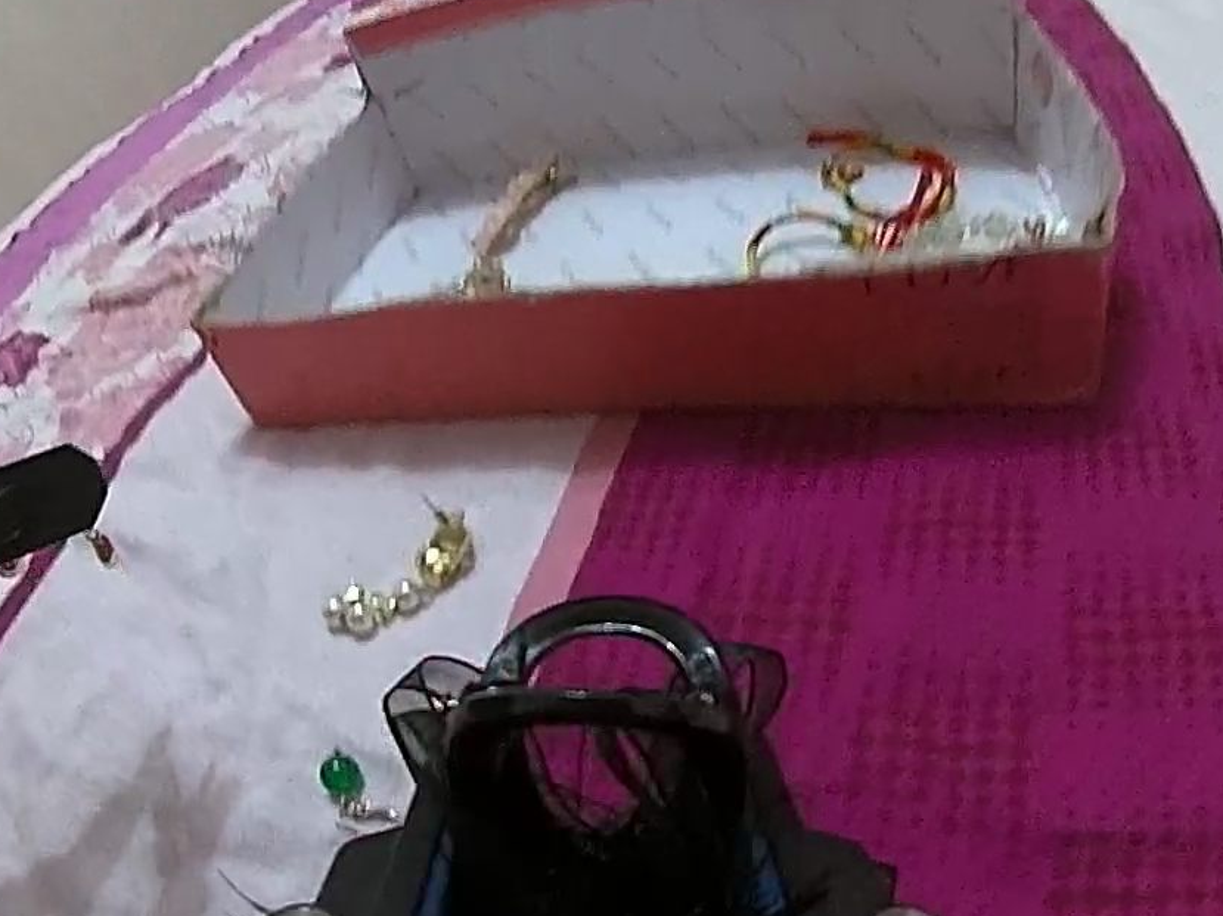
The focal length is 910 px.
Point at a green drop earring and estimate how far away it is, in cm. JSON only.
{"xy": [345, 781], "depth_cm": 19.5}
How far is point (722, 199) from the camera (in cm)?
31.4
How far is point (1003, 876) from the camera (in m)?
0.14
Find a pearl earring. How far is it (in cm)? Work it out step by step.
Location: (397, 581)
Opposite edges: (344, 636), (467, 524)
Apparent size = sqrt((467 - 344)^2 + (636 - 524)^2) = 166 px
Real size ≈ 4.4 cm
Depth = focal length * real size / apparent size = 910 * 4.4 / 166 = 24.1 cm
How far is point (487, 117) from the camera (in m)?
0.36
